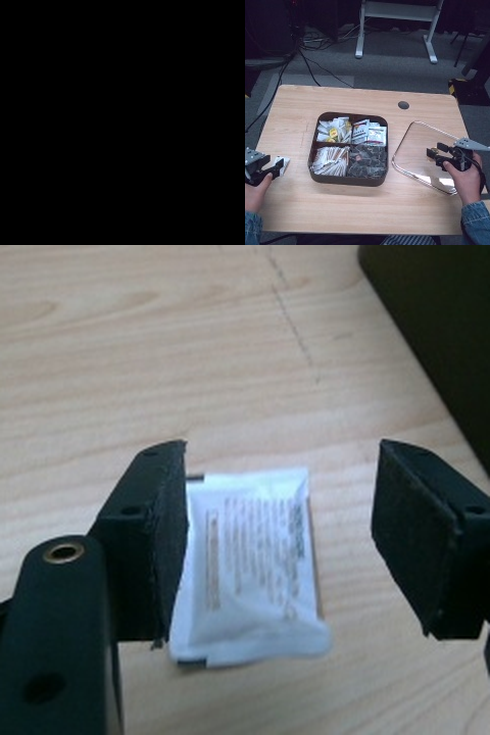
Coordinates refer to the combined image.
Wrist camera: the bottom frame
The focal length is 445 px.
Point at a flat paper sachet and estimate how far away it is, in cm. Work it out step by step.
Position in the image: (254, 560)
Endpoints: (237, 474), (251, 660)
Apparent size = sqrt((251 - 237)^2 + (660 - 474)^2) = 187 px
True size ≈ 6.5 cm
Distance = focal length * true size / apparent size = 445 * 6.5 / 187 = 15.5 cm
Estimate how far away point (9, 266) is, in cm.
23.3
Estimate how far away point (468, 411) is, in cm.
18.4
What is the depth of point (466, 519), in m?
0.07
